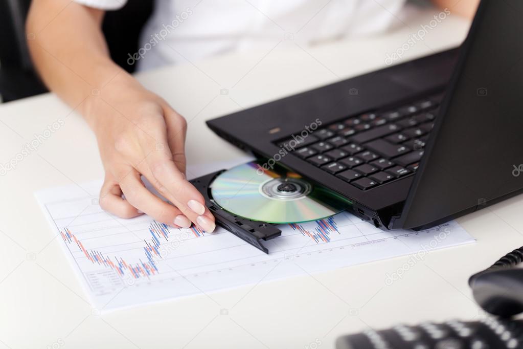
Prompt: Find the distance between the laptop keyboard at x=370, y=144 and the camera. Round it.
Response: 31 inches

Prompt: How far does the camera sit from the graph paper at x=208, y=257? Round it.
Response: 27 inches

Prompt: Can u tell how long the graph paper at x=208, y=257 is
Round it.
Response: 12 inches

Prompt: Compute the depth of the compact disc at x=273, y=194 in camera coordinates. Round it.
Response: 29 inches

Prompt: What's the straight distance from the laptop keyboard at x=370, y=144 over to the compact disc at x=273, y=194? Round it.
Response: 4 inches

Prompt: Give me the longest visible dimension of the compact disc at x=273, y=194. Round it.
Response: 4 inches

